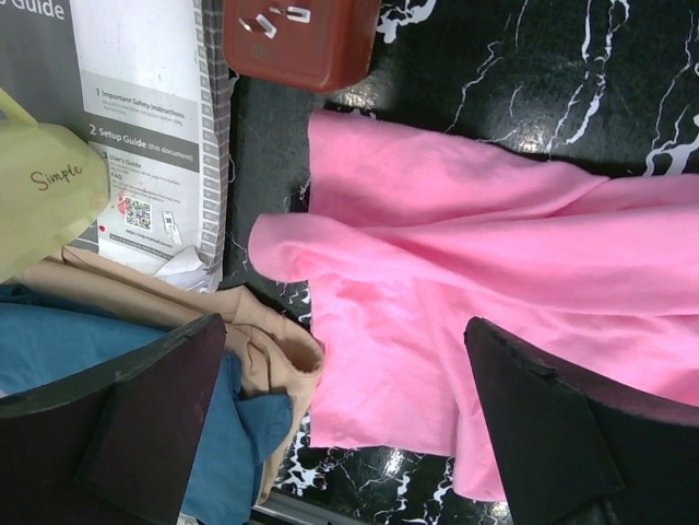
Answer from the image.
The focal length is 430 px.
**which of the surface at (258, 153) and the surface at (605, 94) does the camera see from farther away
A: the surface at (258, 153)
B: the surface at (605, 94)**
A: the surface at (258, 153)

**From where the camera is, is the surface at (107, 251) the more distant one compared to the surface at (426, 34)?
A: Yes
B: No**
A: Yes

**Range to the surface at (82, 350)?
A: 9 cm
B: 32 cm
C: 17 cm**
B: 32 cm

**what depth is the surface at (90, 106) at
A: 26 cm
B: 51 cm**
A: 26 cm

